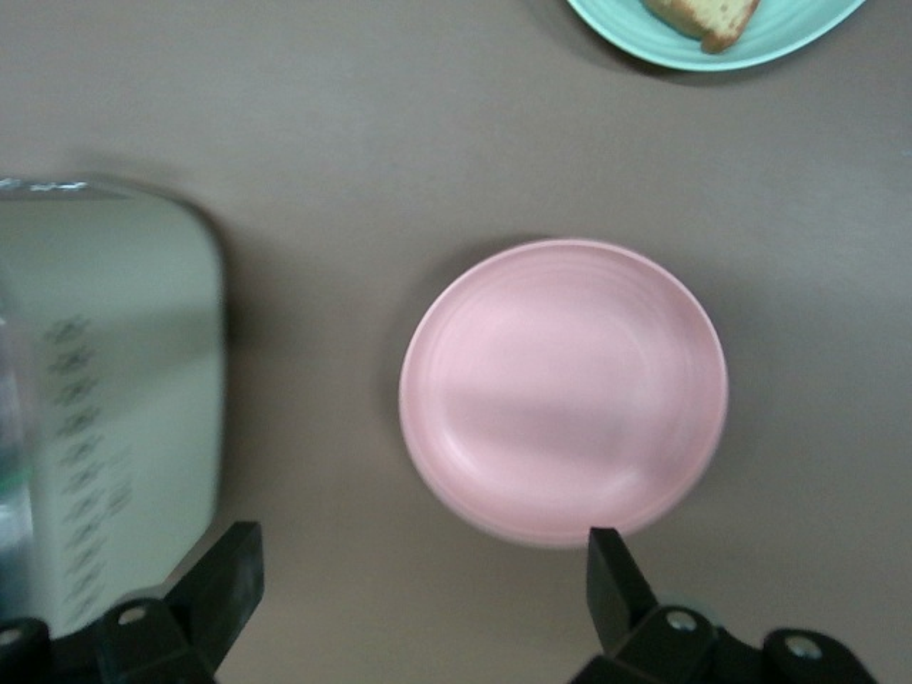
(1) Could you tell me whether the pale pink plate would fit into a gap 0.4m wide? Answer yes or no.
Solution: Yes
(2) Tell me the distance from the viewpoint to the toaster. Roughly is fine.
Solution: Around 0.24m
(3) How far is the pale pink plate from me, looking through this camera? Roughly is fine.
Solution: Around 0.36m
